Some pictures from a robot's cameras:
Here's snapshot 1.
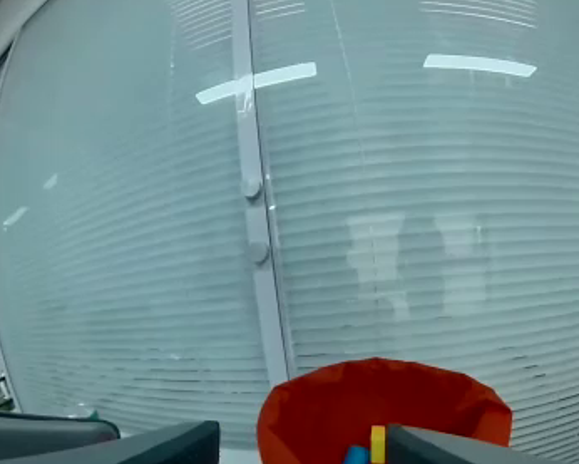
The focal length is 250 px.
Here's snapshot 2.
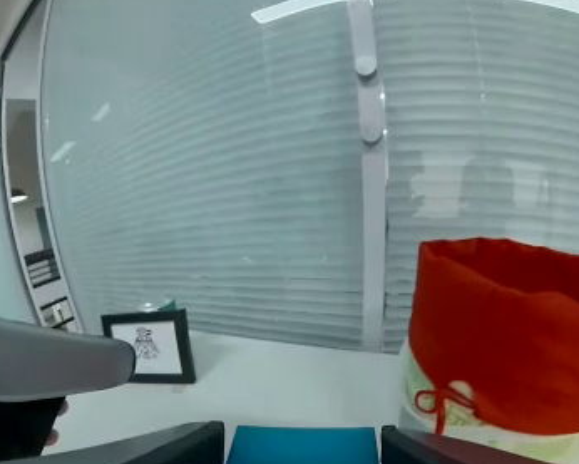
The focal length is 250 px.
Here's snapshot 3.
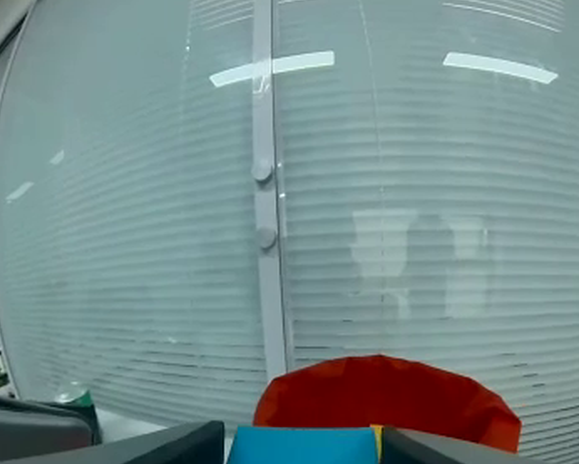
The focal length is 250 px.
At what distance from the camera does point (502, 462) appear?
Roughly 31 mm.
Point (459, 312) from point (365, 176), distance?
Roughly 244 mm.
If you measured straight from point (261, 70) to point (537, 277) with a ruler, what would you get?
Roughly 541 mm.
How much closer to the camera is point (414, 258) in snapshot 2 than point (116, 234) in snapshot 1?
102 mm.
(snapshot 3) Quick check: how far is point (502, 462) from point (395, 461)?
Roughly 37 mm.
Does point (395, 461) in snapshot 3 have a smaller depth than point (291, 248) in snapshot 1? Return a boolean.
True
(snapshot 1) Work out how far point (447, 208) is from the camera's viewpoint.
Roughly 345 mm.
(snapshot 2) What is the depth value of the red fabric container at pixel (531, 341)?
Roughly 76 mm.
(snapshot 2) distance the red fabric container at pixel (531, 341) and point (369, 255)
Roughly 294 mm.
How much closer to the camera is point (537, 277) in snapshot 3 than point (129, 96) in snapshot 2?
251 mm.
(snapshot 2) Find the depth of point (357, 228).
Roughly 392 mm.
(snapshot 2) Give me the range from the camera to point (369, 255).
Roughly 369 mm.
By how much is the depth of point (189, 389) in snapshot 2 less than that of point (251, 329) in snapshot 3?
81 mm.
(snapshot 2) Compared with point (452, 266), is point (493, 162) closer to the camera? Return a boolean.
False
